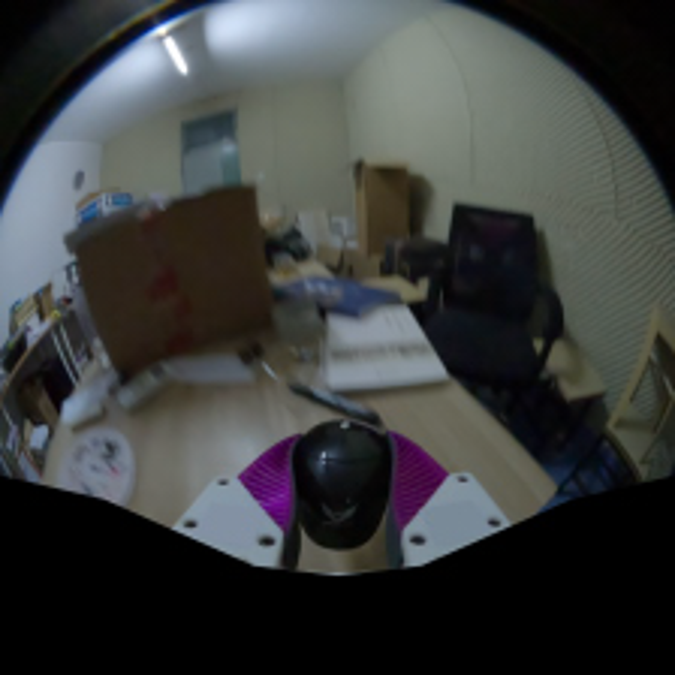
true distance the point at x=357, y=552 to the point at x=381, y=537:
2.7 cm.
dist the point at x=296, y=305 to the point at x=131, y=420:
40.4 cm.
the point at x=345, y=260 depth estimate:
252.5 cm.
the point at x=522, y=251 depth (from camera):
99.0 cm.
